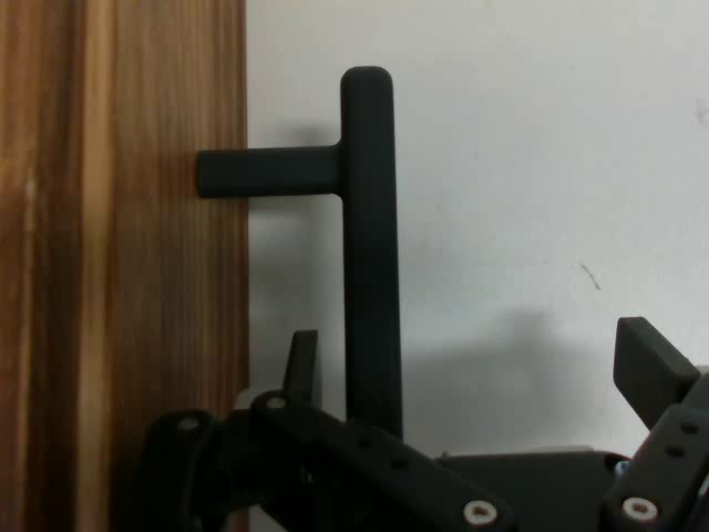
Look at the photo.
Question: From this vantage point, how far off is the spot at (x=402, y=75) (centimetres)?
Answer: roughly 24 cm

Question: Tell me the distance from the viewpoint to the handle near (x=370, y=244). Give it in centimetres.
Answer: roughly 18 cm

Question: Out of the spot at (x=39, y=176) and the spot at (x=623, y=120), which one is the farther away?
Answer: the spot at (x=623, y=120)

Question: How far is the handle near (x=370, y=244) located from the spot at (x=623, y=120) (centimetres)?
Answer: roughly 11 cm

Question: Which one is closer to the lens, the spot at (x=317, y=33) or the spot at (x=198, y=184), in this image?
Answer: the spot at (x=198, y=184)

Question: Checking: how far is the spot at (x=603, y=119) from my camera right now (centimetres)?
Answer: roughly 23 cm

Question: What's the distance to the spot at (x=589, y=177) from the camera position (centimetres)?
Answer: roughly 23 cm

